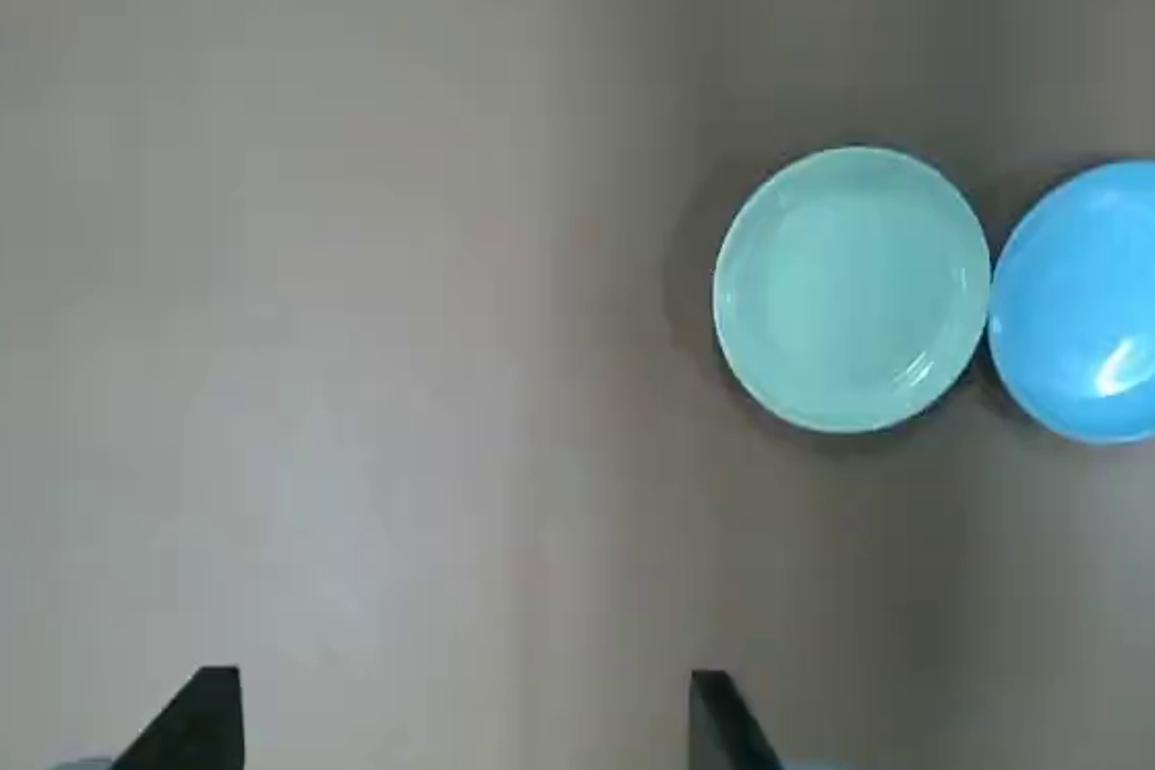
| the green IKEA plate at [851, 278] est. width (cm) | 19.4 |
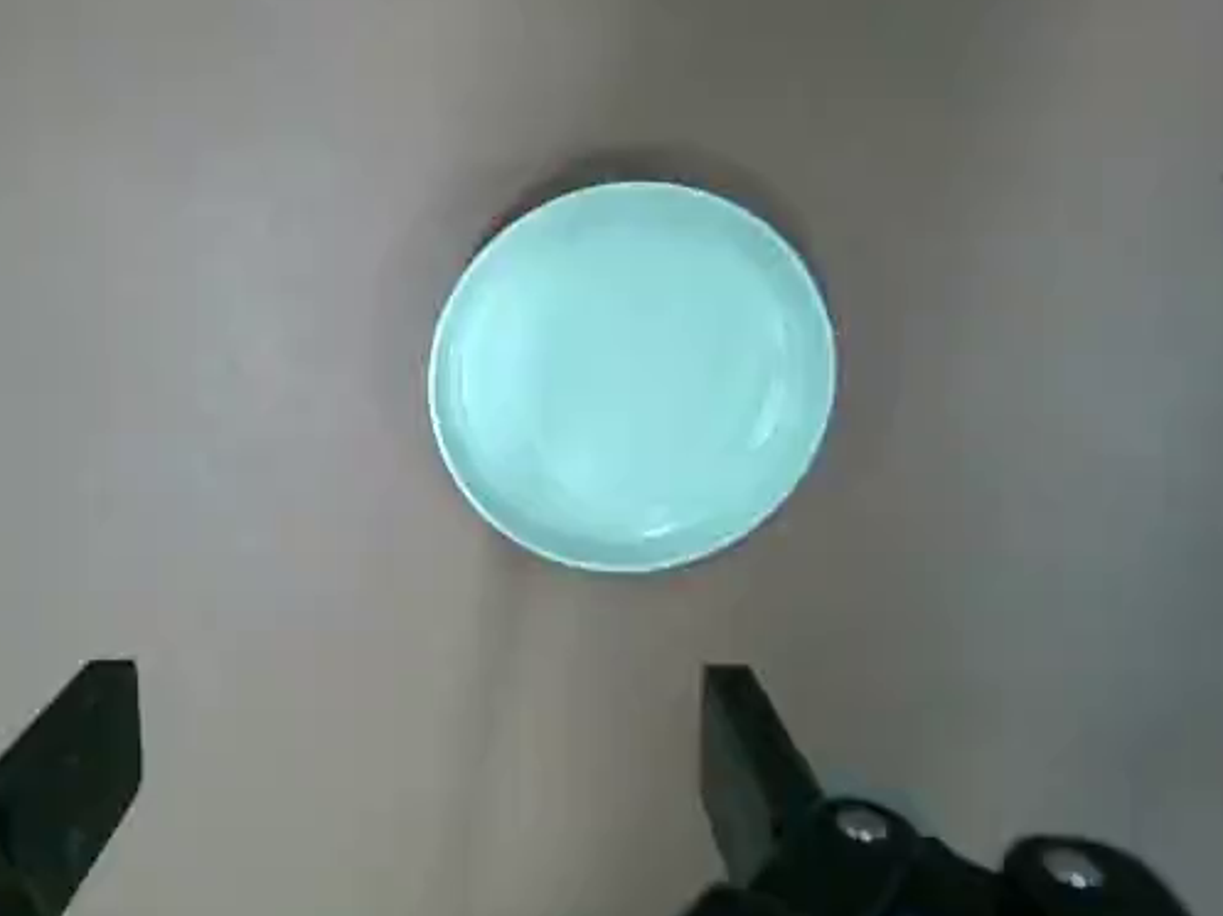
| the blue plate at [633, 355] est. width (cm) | 20.1 |
